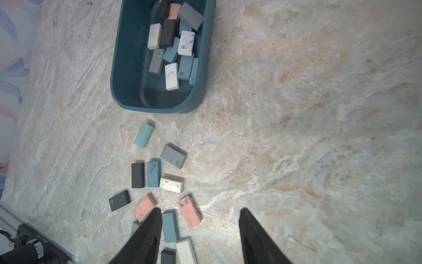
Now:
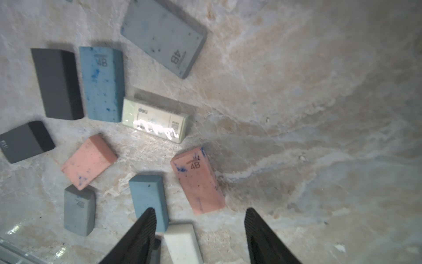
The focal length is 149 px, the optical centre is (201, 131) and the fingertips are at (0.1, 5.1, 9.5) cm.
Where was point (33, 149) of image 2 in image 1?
[123, 202]
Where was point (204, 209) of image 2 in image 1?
[192, 224]
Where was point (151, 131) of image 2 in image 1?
[170, 189]
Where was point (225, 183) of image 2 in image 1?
[201, 211]
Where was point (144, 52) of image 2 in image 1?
[167, 161]
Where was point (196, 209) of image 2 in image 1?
[189, 225]
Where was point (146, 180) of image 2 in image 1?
[167, 212]
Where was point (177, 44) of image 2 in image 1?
[177, 158]
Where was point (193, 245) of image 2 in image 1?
[190, 249]
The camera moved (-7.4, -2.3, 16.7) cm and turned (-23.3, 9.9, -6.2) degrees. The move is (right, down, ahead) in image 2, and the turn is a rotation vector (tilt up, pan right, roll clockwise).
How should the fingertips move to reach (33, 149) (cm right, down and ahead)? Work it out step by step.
In image 1: (123, 202)
Lens distortion: small
With the camera's turn undone = (123, 202) rotated by (23.3, -9.9, 6.2) degrees = (92, 130)
Parallax in x = 92 - 33 = 59 px
Pixels from centre = 92 - 201 = -109 px
Depth = (focal length · move right - pixels from centre · move ahead) / parallax = (149 · (-7.4) - (-109) · 16.7) / 59 = (-1102.6 - (-1820.3)) / 59 = 717.7 / 59 = 12.2 cm
Right of the camera = (x - centre x) · depth / focal length = (33 - 201) · 12.2 / 149 = -13.8 cm
Down from the camera = (y - centre y) · depth / focal length = (149 - 131) · 12.2 / 149 = 1.5 cm
From the fingertips = (right, down, depth) - fingertips = (-13.8, 1.5, 12.2) - (0.1, 5.1, 9.5) = (-13.9, -3.6, 2.7) cm
If I closed now, would that point be between the fingertips? no
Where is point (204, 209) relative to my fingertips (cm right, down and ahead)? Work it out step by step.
In image 1: (192, 224)
Lens distortion: small, but non-square pixels can throw off triangulation
Depth ≈ 11.0 cm
Right of the camera ≈ 0.3 cm
Down from the camera ≈ 5.4 cm
From the fingertips = (right, down, depth) - fingertips = (0.3, 5.4, 11.0) - (0.1, 5.1, 9.5) = (0.2, 0.3, 1.5) cm
If I closed now, would that point be between the fingertips? maybe
